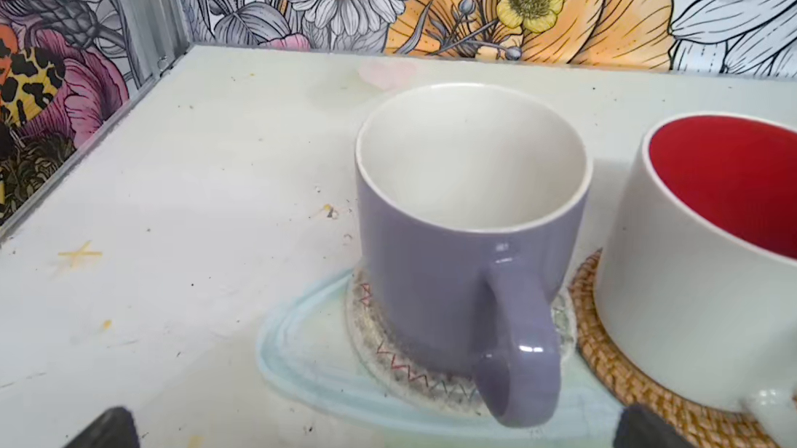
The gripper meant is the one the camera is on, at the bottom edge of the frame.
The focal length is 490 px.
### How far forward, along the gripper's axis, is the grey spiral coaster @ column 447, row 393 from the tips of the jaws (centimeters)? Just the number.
7.7

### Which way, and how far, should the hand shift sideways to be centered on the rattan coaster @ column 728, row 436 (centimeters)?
13.7 to the right

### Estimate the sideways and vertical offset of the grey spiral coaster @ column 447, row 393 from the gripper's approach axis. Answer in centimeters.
3.0 to the right, then 8.3 down

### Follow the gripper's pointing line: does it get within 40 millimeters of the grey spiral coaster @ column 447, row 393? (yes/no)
no

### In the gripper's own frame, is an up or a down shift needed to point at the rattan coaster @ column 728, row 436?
down

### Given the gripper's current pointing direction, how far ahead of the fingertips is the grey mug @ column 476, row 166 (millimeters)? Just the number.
140

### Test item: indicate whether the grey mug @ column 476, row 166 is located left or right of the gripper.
right

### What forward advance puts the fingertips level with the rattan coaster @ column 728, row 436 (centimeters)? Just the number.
6.1

